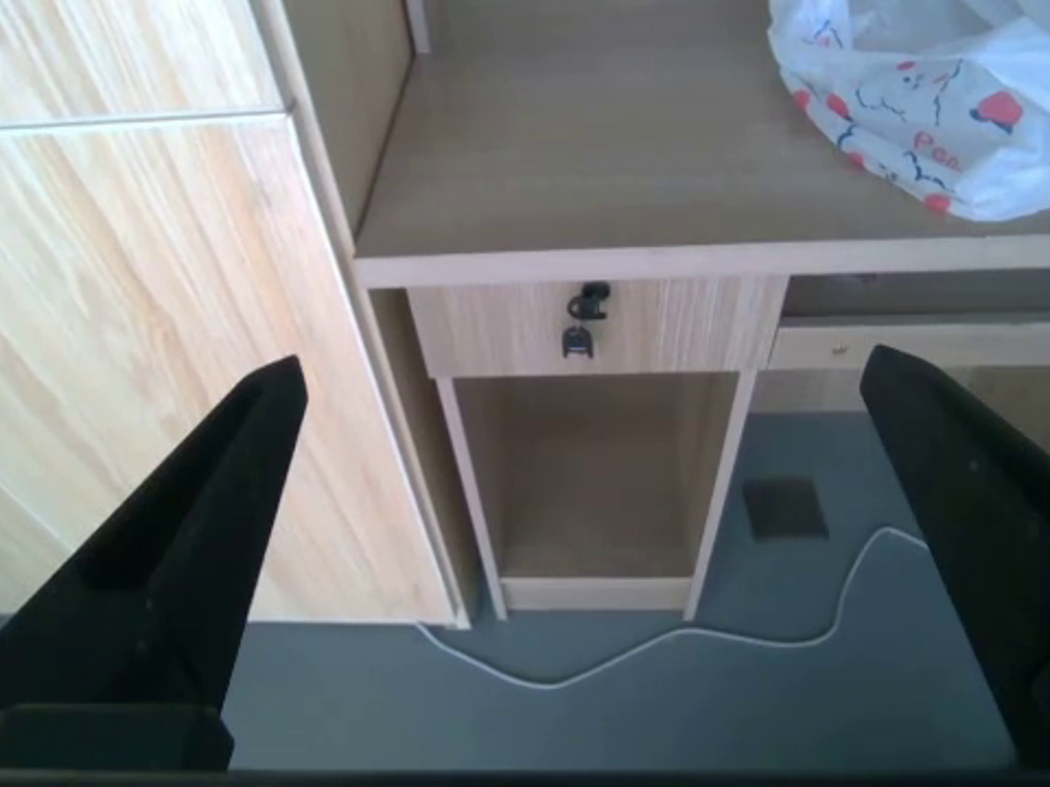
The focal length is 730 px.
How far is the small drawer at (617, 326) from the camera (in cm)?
56.6
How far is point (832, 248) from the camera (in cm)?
49.6
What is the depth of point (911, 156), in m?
0.491
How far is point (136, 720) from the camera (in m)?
0.066
